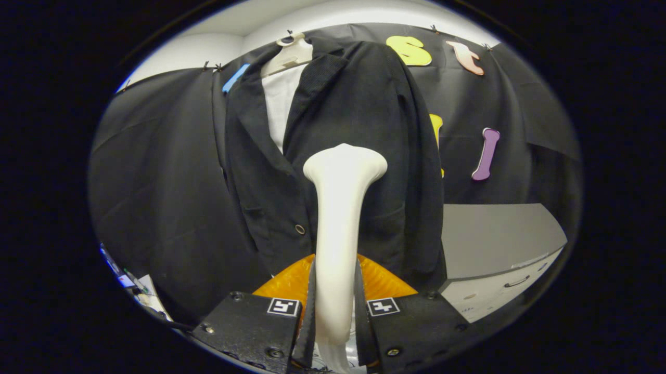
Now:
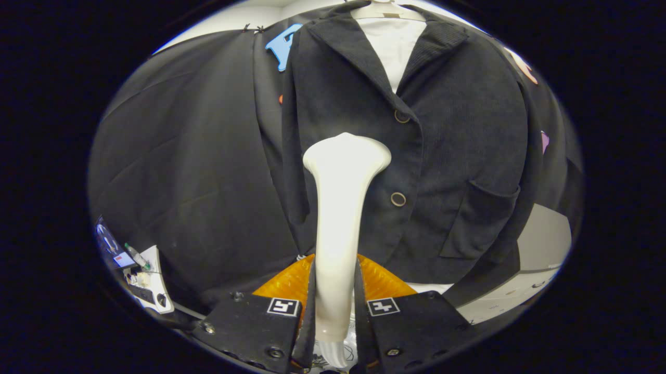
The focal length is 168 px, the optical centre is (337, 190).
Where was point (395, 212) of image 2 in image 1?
[300, 239]
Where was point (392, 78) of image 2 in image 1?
[279, 137]
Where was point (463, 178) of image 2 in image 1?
hidden
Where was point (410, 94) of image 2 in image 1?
[290, 152]
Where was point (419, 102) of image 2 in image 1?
[297, 157]
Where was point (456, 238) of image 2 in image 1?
hidden
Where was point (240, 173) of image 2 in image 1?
[211, 213]
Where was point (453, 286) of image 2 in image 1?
hidden
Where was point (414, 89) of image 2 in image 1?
[292, 147]
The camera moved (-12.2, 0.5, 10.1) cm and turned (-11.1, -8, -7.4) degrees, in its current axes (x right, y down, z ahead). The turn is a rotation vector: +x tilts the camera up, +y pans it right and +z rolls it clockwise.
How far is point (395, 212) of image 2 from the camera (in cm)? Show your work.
Same point in image 1: (300, 239)
Lens distortion: too large to triangulate
Depth ≈ 23.1 cm
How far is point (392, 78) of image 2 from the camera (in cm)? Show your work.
Same point in image 1: (279, 137)
Lens distortion: too large to triangulate
Depth ≈ 16.3 cm
